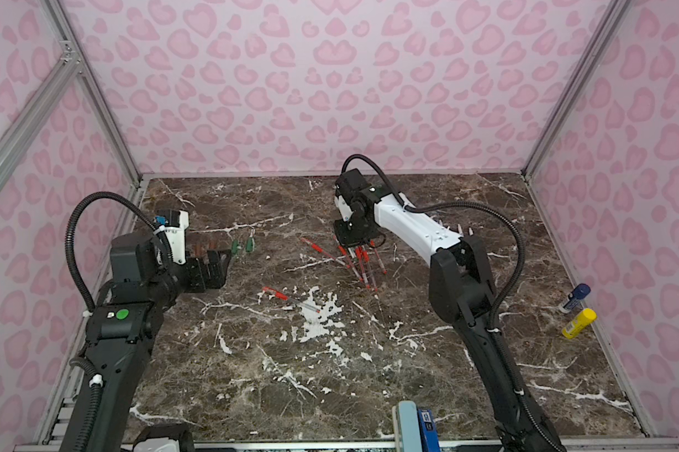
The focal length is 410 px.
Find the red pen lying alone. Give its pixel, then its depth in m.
(267, 288), 0.990 m
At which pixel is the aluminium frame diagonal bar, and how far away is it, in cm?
(54, 88), 85.4 cm
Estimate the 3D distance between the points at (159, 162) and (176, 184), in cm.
8.9
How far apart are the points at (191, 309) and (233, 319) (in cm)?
10.4
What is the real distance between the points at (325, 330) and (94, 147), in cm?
74.9
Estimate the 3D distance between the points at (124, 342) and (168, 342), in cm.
42.9
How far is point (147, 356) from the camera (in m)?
0.541
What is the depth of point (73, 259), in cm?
54.2
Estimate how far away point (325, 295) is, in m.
0.978
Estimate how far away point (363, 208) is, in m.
0.816
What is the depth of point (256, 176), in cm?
123.4
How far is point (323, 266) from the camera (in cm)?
103.0
